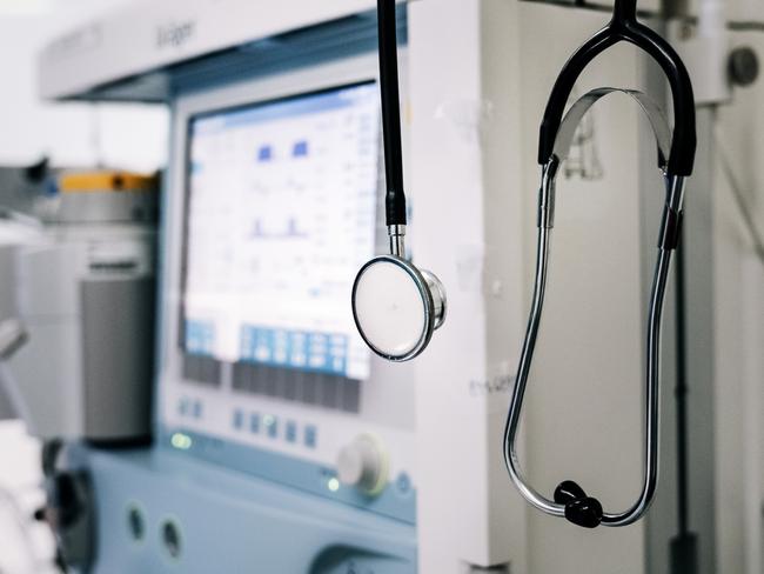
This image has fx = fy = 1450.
> Guess how far the stethoscope chest piece at (396, 307) is from the lens.
around 27 inches
> Camera distance of the round dial at (363, 465)?
around 33 inches
> Work out how far the stethoscope ear tube at (667, 244) is from the camera's viewpoint.
around 26 inches
> whats closer to the camera the spot at pixel (415, 285) or the monitor screen at (281, 231)
the spot at pixel (415, 285)
> Distance of the spot at pixel (615, 446) from the lens?
around 32 inches
> How far away from the viewer does the spot at pixel (220, 398) sit?
around 39 inches
